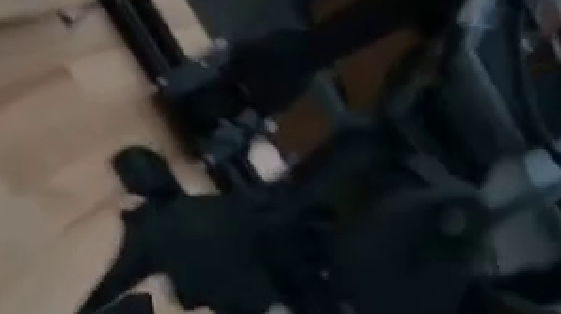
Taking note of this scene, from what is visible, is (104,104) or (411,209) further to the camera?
(104,104)

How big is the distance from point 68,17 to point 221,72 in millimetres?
183

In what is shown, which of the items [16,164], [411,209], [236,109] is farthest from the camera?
[236,109]

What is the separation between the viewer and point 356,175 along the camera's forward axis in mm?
310

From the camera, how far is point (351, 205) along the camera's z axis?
0.291 metres

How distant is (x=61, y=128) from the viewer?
1.963 ft

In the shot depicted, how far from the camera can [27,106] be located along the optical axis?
577 millimetres

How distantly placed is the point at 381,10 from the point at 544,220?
242.93 inches

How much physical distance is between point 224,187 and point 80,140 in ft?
0.697

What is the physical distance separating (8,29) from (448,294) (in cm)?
50.9

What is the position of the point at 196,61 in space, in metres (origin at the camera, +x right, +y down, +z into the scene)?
(-0.108, -0.122, 0.802)

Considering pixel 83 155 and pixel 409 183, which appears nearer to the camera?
pixel 409 183

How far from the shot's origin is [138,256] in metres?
0.348

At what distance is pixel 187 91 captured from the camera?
29.50 inches

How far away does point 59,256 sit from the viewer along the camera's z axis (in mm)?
530

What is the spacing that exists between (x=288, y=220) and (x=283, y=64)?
388 mm

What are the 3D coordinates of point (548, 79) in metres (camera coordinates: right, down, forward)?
(2.429, -0.690, 5.629)

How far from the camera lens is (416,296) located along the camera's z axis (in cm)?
26.8

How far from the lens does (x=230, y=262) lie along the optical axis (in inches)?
11.38

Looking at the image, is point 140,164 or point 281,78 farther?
point 281,78

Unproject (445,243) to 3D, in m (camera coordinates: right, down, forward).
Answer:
(0.072, 0.038, 0.266)

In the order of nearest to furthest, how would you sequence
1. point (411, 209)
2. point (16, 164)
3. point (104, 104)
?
1. point (411, 209)
2. point (16, 164)
3. point (104, 104)

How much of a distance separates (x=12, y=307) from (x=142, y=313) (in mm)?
431
